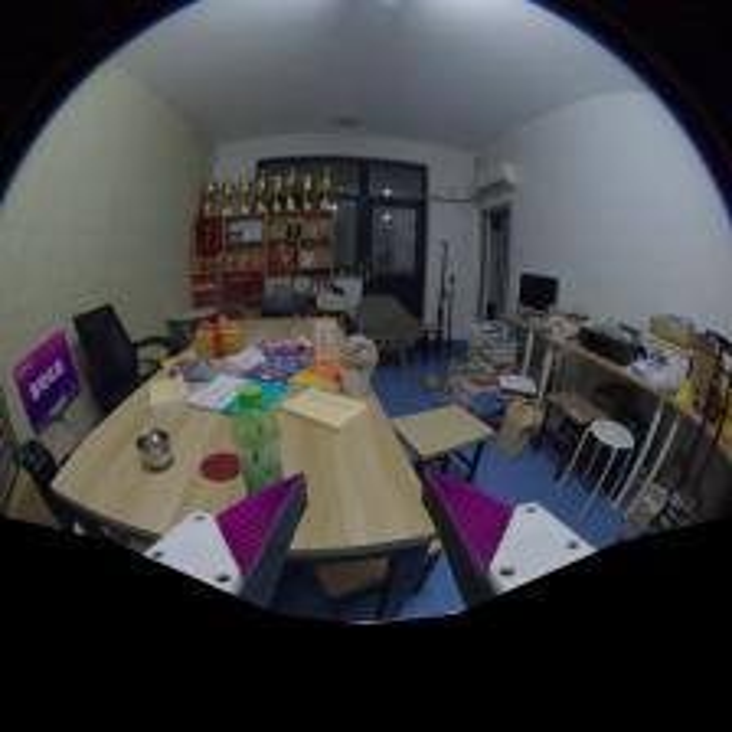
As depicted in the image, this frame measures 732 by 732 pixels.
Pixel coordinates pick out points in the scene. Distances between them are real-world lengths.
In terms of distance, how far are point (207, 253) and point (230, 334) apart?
8.280 ft

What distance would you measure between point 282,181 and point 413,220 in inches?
70.71

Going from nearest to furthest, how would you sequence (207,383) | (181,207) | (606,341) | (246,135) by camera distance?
(207,383)
(606,341)
(181,207)
(246,135)

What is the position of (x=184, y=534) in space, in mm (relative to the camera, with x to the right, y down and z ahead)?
(-69, 64, 75)

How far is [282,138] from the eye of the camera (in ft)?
8.79

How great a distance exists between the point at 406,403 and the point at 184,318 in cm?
222.6

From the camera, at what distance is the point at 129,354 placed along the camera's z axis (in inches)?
53.87

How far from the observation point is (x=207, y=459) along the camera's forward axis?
18.55 inches

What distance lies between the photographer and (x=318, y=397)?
75.5 cm

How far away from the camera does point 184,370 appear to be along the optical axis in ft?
2.80

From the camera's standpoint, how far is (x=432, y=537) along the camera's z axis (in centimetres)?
35.9

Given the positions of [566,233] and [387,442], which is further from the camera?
[566,233]

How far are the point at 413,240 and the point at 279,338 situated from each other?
289.4cm

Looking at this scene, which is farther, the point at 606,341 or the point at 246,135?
the point at 246,135

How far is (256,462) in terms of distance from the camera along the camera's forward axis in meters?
0.33

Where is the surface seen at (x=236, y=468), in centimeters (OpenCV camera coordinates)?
(-24.1, 19.2, 46.1)

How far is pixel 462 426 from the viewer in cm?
121.8
